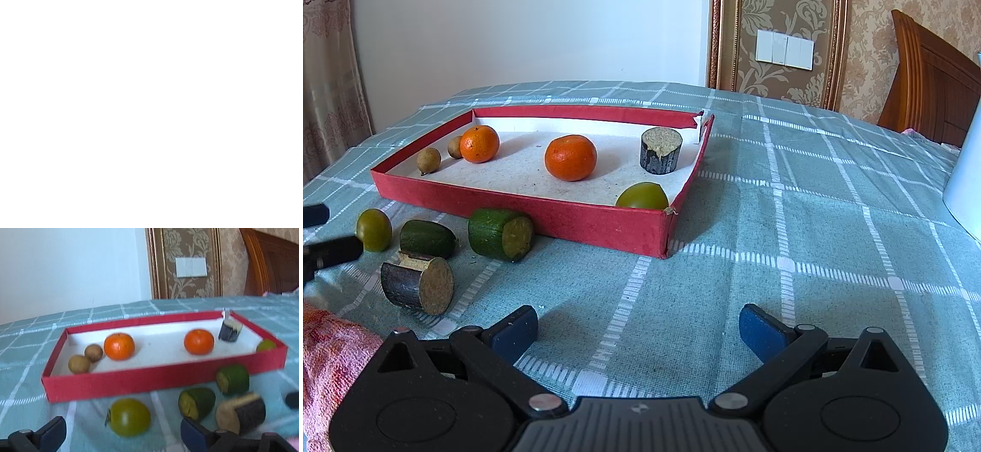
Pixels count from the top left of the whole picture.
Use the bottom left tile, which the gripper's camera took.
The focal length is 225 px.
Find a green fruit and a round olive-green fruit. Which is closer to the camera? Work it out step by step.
Green fruit: at (265, 345), depth ≈ 26.3 cm
Round olive-green fruit: at (128, 417), depth ≈ 17.9 cm
Comparison: 17.9 < 26.3
Closer: round olive-green fruit
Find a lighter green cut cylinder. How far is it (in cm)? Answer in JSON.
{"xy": [233, 380], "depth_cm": 21.4}
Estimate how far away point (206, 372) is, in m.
0.240
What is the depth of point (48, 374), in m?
0.256
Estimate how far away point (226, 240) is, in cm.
99.4
